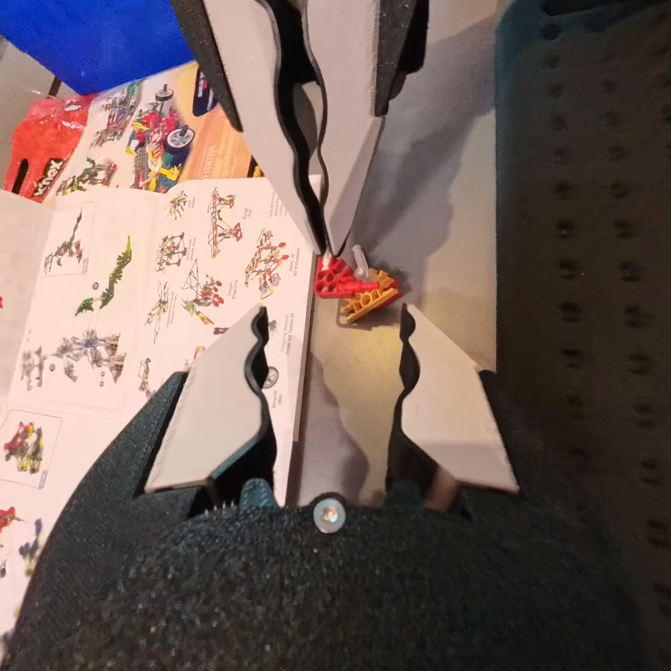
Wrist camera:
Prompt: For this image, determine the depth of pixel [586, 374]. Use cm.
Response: 12.6 cm

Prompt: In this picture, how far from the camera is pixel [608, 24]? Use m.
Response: 0.160 m

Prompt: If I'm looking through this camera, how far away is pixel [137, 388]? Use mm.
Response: 209 mm

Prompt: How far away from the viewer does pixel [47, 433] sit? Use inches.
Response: 9.1 in

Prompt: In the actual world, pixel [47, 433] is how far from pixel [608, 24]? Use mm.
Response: 474 mm

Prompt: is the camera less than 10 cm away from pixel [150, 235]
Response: no

